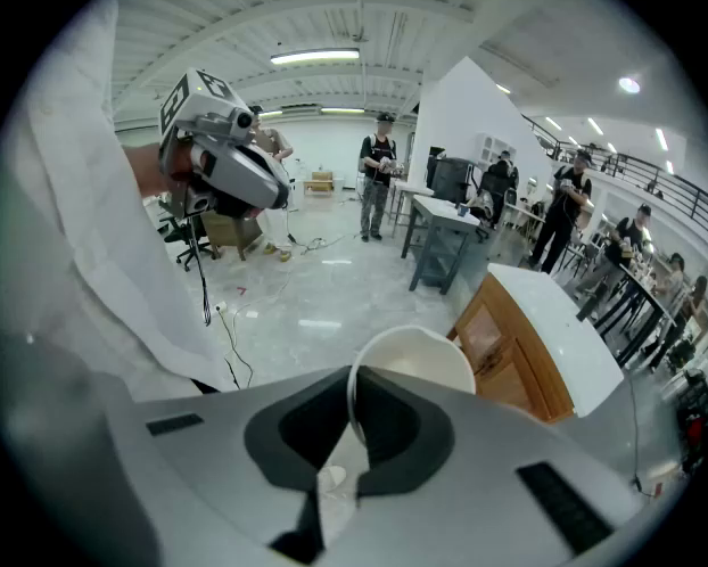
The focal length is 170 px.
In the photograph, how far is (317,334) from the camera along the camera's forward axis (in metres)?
1.19

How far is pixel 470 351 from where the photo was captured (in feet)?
2.11

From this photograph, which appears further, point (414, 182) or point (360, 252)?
point (414, 182)

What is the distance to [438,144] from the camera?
2490 millimetres

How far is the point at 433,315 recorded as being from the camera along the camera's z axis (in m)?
1.39

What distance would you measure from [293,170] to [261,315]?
18.746ft

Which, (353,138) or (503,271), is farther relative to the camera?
(353,138)

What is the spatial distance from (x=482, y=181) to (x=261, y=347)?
11.570 ft

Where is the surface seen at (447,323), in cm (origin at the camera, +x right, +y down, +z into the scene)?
(79.6, 34.5, 132.8)

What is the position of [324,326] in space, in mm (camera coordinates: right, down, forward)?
(-217, 320, 1253)

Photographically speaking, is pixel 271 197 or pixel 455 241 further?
pixel 455 241

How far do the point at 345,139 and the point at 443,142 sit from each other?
332.3cm

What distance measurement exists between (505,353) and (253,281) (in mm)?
1911

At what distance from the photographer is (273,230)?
1.82 m

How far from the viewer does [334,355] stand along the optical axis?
42.34 inches

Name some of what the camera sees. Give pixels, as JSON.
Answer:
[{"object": "white cup", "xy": [418, 360]}]

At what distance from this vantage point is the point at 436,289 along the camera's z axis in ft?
5.46

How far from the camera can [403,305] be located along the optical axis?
1.47m
